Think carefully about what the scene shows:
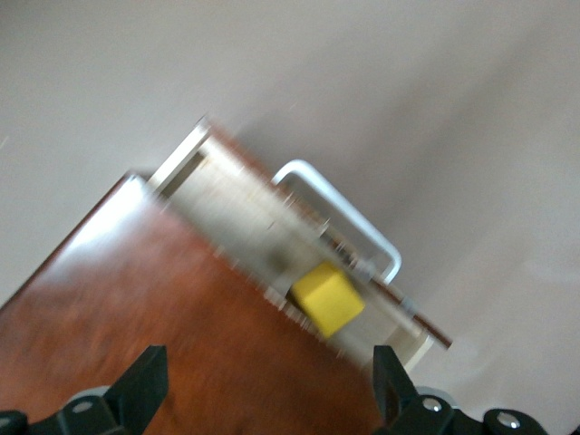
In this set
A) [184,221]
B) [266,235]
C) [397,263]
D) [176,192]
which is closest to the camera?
[184,221]

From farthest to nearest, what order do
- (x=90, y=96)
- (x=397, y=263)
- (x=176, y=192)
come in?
(x=397, y=263) > (x=90, y=96) > (x=176, y=192)

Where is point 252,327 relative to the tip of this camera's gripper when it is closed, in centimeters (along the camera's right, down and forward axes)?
(-2.3, 2.6, 12.6)

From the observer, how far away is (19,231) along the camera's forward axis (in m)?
0.433

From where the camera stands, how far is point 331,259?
0.336 metres

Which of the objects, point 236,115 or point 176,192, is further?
point 236,115

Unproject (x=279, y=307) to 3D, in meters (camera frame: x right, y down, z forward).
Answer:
(-0.011, 0.072, 0.293)

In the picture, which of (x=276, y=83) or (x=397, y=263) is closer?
(x=276, y=83)

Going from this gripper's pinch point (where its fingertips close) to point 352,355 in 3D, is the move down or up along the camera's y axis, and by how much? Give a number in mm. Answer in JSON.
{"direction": "down", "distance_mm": 62}

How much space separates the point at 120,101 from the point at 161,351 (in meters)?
0.390

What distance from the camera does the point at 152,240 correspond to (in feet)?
0.874

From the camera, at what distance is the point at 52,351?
0.864 ft

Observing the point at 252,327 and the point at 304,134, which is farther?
the point at 304,134

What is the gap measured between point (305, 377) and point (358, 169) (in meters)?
0.307

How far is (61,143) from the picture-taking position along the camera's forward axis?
0.430 m

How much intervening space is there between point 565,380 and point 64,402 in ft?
2.578

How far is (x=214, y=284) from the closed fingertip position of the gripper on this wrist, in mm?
127

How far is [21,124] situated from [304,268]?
1.251 feet

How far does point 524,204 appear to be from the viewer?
0.574 m

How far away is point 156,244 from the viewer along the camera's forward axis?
26.7 cm

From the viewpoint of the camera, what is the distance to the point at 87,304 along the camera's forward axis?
264mm

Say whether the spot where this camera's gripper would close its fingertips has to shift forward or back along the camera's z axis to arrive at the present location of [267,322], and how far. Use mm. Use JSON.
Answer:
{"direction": "forward", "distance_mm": 129}

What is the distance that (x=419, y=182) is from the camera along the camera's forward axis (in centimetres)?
53.4

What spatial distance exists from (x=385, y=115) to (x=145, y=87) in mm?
329

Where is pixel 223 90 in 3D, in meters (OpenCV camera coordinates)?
(-0.091, -0.173, 0.460)

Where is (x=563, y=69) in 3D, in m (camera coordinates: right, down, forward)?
(0.428, -0.241, 0.552)

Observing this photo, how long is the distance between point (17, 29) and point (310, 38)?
35.1 centimetres
